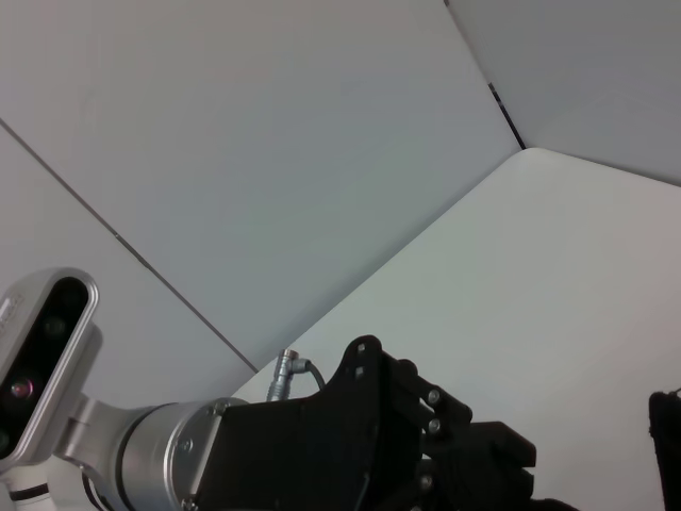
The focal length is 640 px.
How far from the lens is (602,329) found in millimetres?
489

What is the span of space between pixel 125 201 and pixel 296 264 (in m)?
0.191

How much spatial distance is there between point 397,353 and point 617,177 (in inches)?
10.41

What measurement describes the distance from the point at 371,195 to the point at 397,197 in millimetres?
32

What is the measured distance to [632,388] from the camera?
0.440m

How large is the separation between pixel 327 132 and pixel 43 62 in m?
0.269

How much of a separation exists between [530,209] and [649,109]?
0.153 metres

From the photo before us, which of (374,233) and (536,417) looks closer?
(536,417)

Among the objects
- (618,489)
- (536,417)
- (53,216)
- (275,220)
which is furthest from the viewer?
(275,220)

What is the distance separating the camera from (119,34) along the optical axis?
57.2 cm

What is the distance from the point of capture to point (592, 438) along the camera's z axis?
429mm

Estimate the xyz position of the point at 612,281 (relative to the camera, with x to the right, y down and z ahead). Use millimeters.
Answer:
(211, 20, 519)

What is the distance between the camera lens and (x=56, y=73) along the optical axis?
0.565 m

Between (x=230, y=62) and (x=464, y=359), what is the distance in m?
0.350

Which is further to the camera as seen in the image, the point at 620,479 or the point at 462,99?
the point at 462,99

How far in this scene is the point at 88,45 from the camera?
1.858ft

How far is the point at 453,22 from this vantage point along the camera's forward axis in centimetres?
68.2

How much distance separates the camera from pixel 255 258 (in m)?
0.693

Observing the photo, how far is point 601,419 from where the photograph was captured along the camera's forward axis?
0.435m

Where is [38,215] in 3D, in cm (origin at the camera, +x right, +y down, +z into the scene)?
(-28.5, -3.8, 60.0)

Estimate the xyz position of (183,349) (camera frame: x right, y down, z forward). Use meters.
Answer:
(-0.178, 0.100, 0.700)

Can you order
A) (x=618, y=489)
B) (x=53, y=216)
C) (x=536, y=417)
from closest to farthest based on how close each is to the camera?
(x=618, y=489), (x=536, y=417), (x=53, y=216)

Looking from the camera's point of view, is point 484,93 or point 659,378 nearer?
point 659,378
